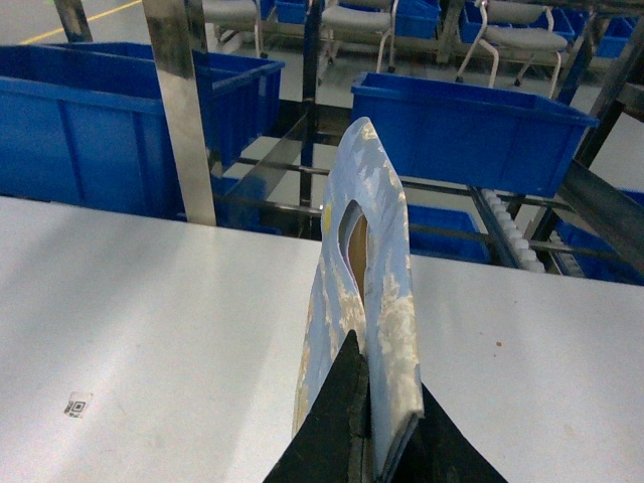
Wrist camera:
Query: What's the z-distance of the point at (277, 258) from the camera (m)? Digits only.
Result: 0.454
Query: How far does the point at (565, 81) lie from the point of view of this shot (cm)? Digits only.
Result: 100.2
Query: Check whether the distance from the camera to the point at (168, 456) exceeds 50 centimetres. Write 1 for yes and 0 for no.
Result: 0
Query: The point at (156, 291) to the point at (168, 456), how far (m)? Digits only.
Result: 0.171
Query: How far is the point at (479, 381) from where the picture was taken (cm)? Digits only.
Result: 35.6
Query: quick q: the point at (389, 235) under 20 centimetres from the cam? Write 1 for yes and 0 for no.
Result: 1
